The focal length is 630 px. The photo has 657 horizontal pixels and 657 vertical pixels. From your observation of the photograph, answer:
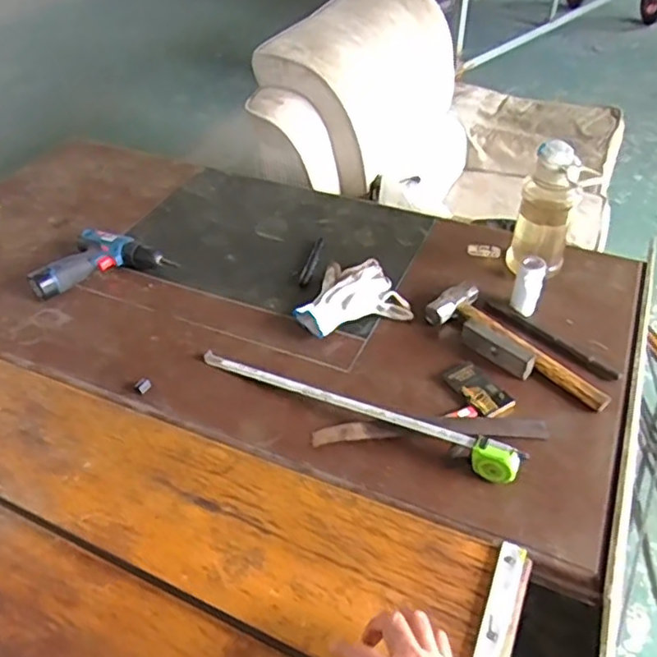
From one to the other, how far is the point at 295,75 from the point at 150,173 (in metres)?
0.43

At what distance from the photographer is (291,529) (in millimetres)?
798

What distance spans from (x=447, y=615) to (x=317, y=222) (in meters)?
0.82

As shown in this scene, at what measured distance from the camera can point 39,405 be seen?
0.96 meters

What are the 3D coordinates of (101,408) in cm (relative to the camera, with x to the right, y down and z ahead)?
(-34.0, 12.0, 94.8)

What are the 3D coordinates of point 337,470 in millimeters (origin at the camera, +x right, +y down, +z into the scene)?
(13, 192, 858)

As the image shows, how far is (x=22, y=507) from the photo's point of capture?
82.0cm

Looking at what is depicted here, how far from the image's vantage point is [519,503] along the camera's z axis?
81.2 centimetres

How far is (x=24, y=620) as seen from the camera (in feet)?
2.38

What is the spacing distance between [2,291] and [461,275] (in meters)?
0.84

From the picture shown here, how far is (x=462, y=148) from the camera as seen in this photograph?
7.084ft

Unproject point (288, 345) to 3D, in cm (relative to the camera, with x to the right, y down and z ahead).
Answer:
(-6.5, 2.8, 103.9)

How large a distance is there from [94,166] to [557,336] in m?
1.15

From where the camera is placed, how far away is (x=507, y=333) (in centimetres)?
101.8

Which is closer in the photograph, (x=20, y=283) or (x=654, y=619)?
(x=20, y=283)

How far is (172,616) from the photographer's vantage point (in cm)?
72.5

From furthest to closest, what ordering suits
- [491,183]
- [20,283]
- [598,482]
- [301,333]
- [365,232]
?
[491,183], [365,232], [20,283], [301,333], [598,482]

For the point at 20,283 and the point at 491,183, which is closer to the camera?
the point at 20,283

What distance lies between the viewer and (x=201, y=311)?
43.03 inches

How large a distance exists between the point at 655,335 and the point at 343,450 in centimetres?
166.2

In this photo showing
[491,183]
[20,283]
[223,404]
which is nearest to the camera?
[223,404]

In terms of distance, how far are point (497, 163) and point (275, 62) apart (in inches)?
36.23

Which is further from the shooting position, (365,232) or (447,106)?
(447,106)
